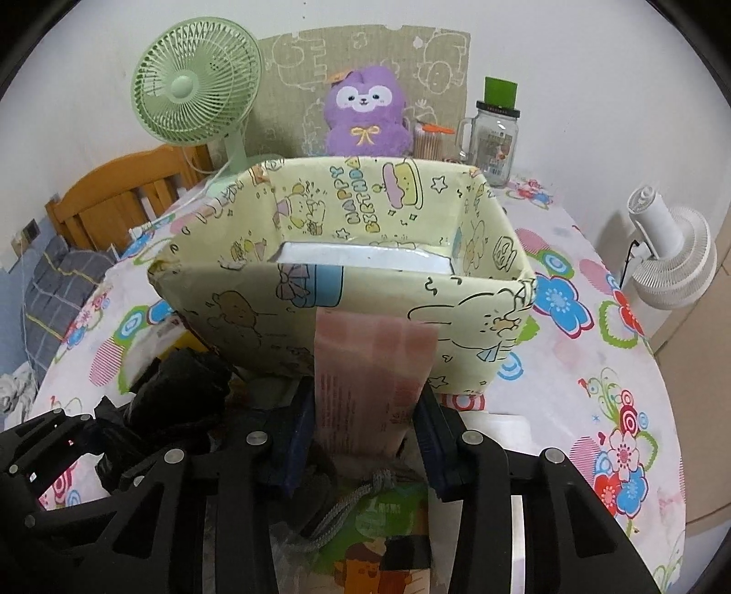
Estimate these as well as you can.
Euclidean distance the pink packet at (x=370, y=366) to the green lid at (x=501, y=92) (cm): 44.2
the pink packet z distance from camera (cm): 9.6
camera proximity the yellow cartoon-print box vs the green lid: yellow cartoon-print box
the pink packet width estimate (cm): 3.9
